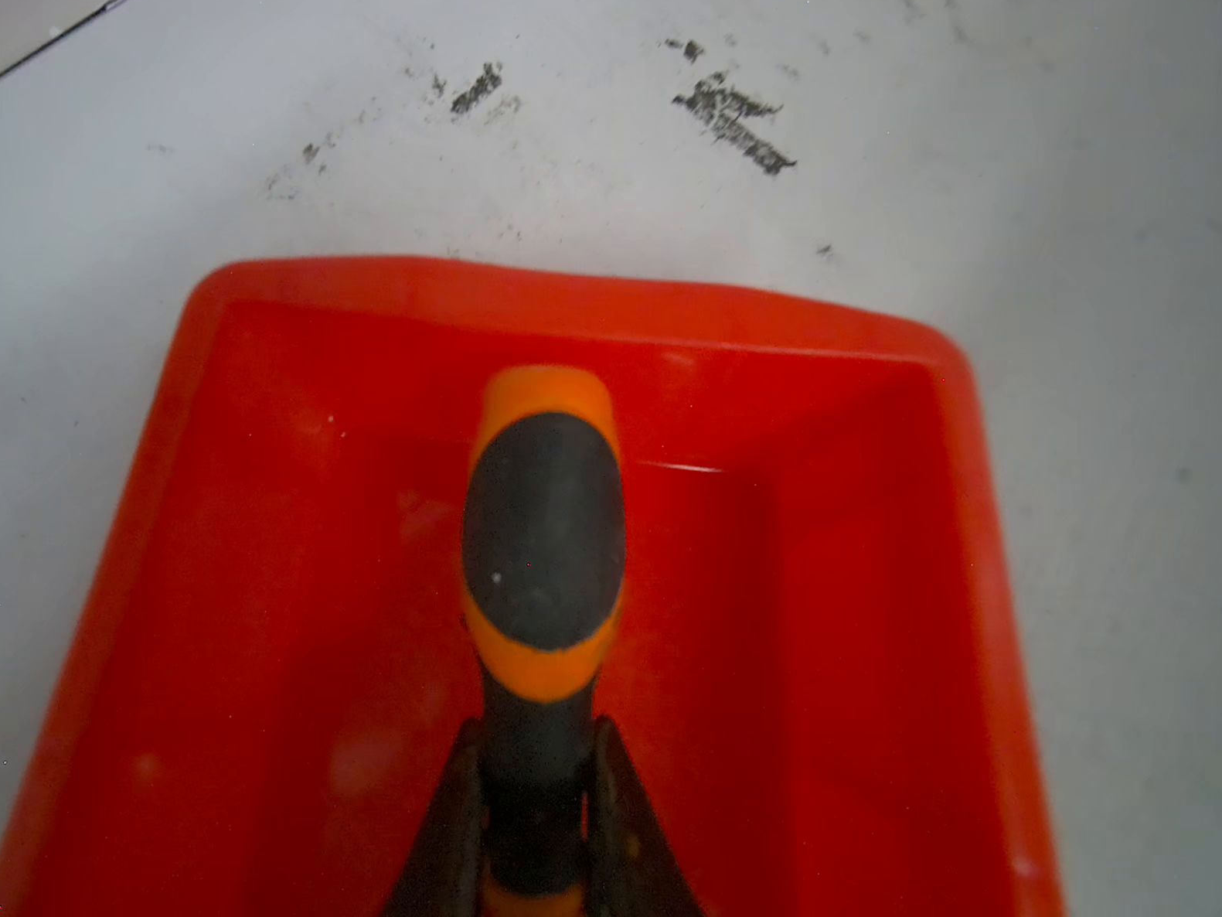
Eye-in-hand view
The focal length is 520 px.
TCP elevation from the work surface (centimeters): 3.2
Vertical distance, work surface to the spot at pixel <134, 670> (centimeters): 5.4
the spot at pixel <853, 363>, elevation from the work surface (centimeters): 5.8
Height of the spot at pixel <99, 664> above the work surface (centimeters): 6.0
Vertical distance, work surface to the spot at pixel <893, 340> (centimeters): 6.0
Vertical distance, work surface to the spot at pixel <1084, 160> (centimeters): 0.0
